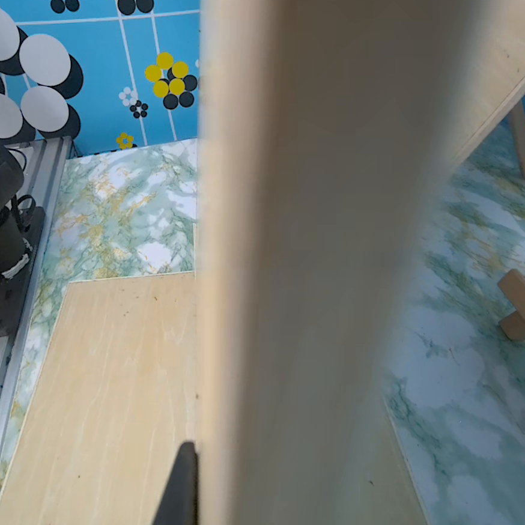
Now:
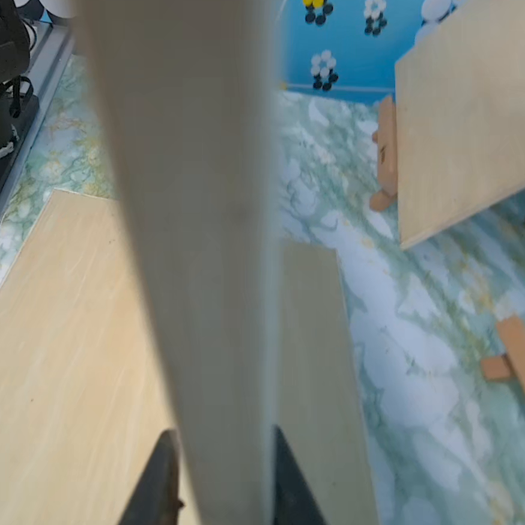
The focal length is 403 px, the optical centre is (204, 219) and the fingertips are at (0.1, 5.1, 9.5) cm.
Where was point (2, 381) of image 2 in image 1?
[51, 463]
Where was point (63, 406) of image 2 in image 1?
[108, 471]
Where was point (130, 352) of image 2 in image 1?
[157, 409]
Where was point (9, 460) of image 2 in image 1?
out of view
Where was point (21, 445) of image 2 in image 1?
[76, 515]
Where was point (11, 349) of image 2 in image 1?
[54, 433]
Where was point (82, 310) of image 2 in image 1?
[111, 381]
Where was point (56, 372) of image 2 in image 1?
[96, 442]
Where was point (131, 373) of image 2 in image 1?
[162, 429]
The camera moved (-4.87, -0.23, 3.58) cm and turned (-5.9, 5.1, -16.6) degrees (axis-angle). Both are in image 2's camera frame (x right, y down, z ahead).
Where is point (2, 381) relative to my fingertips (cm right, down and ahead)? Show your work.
In image 1: (51, 463)
Lens distortion: small, but non-square pixels can throw off triangulation
Depth by eye: about 27.1 cm
Right of the camera: about -13.7 cm
Down from the camera: about 10.2 cm
Offset = (right, down, depth) - fingertips = (-13.7, 10.2, 27.1) - (0.1, 5.1, 9.5) = (-13.8, 5.1, 17.6) cm
If I closed now, would that point be between the fingertips? no
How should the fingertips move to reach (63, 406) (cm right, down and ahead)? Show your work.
In image 1: (108, 471)
Lens distortion: small
With the camera's turn undone = (108, 471) rotated by (5.9, -5.1, 16.6) degrees = (14, 383)
Shift in x = 14 - 63 = -49 px
Pixels from centre = 14 - 204 = -190 px
Depth = (focal length * move right - pixels from centre * move ahead) / shift = (403 * (-4.87) - (-190) * 3.58) / (-49) = (-1962.61 - (-680.2)) / (-49) = -1282.41 / (-49) = 26.2 cm
Right of the camera: about -9.2 cm
Down from the camera: about 11.4 cm
Offset = (right, down, depth) - fingertips = (-9.2, 11.4, 26.2) - (0.1, 5.1, 9.5) = (-9.3, 6.3, 16.7) cm
If I closed now, would that point be between the fingertips? no
